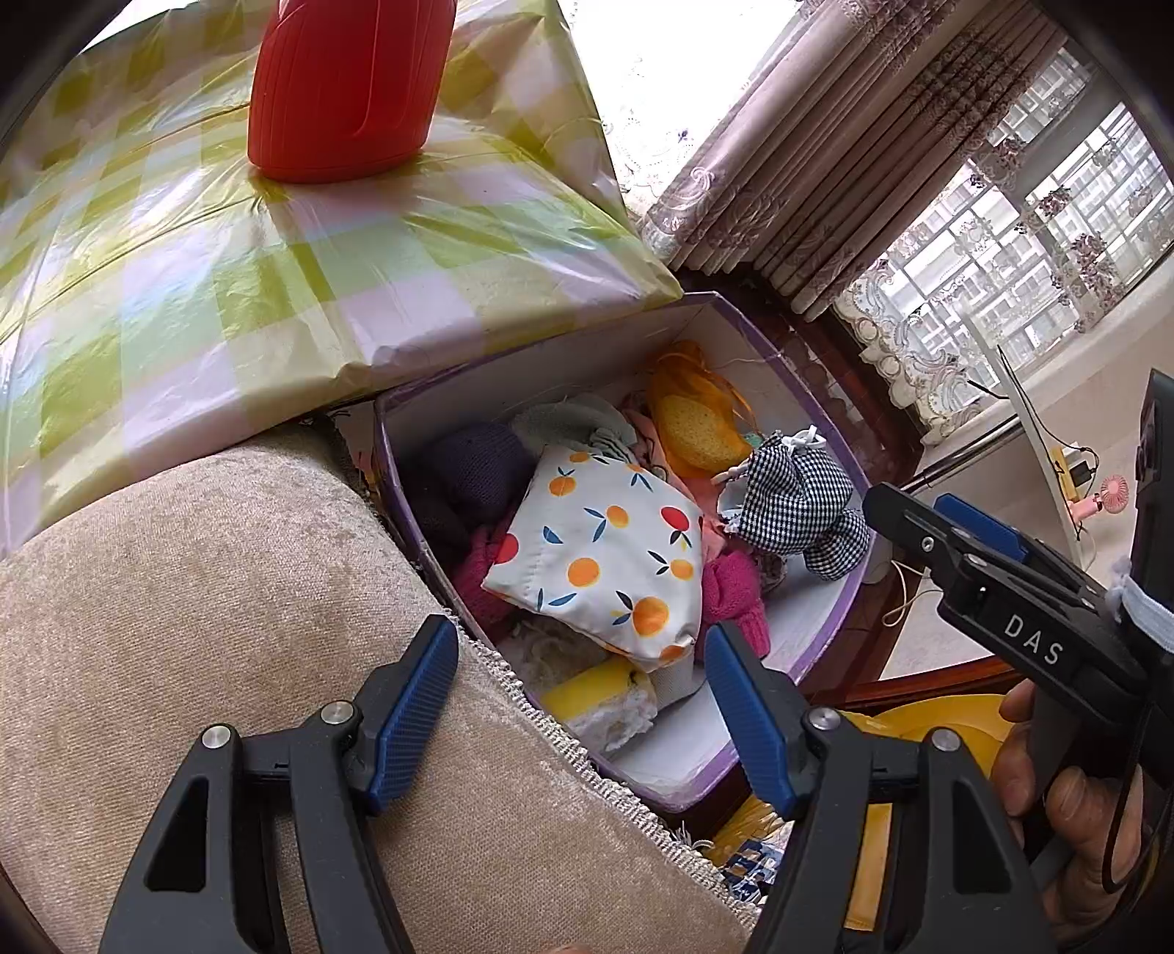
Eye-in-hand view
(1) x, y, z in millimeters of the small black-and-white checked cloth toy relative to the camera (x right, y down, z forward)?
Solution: 149, 2, 284
